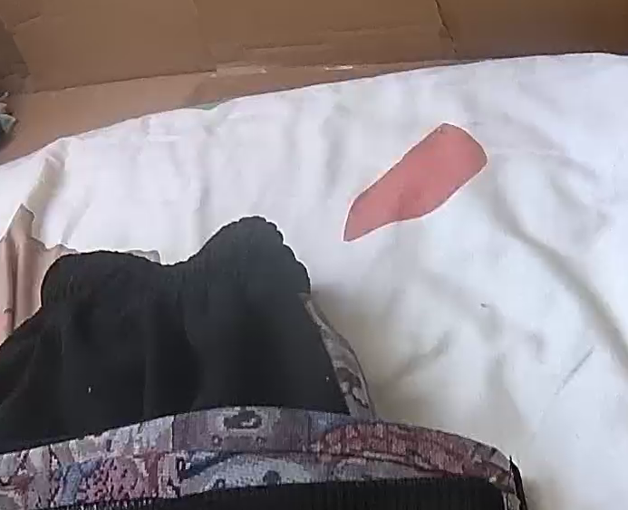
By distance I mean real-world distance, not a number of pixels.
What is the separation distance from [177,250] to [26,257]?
0.408ft

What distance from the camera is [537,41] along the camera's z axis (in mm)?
375

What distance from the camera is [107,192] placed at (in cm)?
44.0

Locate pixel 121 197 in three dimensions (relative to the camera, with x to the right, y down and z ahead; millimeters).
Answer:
(-126, -40, 426)

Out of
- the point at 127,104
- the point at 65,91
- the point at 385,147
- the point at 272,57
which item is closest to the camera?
the point at 385,147

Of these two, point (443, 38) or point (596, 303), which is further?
point (443, 38)

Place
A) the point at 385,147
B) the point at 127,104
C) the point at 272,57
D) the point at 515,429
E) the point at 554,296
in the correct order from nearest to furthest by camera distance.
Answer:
the point at 515,429, the point at 554,296, the point at 385,147, the point at 272,57, the point at 127,104

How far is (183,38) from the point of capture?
1.791ft

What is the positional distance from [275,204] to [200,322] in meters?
0.125

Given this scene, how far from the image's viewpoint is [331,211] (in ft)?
1.095

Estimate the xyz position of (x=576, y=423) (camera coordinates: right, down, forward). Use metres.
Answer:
(0.086, 0.055, 0.205)

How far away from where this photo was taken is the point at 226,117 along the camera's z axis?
1.467ft

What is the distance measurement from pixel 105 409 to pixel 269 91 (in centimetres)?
30.2

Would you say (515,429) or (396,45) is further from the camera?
(396,45)

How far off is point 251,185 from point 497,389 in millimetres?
199

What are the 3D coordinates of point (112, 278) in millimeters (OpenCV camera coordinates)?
(-90, 8, 290)

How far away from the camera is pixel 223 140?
424 mm

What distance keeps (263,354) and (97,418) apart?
0.072m

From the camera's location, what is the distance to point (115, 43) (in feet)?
1.959

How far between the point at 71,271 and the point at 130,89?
0.343 m

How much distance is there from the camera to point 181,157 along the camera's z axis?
16.90 inches

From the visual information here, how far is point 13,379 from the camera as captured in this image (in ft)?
0.926

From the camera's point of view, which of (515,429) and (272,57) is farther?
(272,57)
